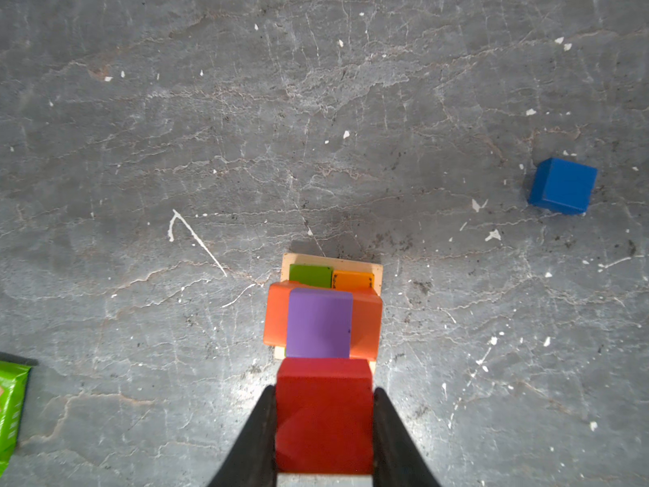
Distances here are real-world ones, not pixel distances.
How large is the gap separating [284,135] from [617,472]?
334 millimetres

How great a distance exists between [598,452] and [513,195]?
0.18 meters

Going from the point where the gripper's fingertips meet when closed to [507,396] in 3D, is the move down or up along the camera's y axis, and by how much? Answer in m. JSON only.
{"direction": "down", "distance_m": 0.054}

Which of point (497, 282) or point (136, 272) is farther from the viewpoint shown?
point (136, 272)

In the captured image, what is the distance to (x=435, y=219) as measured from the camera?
207mm

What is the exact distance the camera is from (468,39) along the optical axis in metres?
0.21

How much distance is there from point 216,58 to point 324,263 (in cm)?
18.6

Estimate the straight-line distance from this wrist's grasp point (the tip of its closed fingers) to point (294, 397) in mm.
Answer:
14

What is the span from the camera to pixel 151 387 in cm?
22.8

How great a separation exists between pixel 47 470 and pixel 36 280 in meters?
0.15

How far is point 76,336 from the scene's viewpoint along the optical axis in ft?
0.78

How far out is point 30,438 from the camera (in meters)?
0.24

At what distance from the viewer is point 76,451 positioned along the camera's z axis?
23.4 centimetres

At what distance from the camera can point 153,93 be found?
23.6cm

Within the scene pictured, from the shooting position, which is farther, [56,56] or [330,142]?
[56,56]

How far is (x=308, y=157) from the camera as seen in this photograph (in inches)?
8.64

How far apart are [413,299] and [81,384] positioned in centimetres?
28.8

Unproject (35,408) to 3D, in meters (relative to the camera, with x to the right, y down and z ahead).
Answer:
(-0.254, 0.135, 0.240)

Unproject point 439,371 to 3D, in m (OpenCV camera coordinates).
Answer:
(0.087, 0.090, 0.204)

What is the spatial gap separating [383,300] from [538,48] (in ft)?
0.69

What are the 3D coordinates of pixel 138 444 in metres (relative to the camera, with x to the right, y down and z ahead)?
(-0.155, 0.158, 0.228)

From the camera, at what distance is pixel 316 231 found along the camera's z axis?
21.7 cm

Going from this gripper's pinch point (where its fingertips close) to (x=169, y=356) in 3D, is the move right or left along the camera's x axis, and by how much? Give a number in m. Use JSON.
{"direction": "left", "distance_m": 0.128}

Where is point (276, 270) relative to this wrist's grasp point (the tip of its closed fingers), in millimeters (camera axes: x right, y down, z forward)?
(-38, -31, 126)

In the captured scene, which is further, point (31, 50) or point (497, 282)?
point (31, 50)
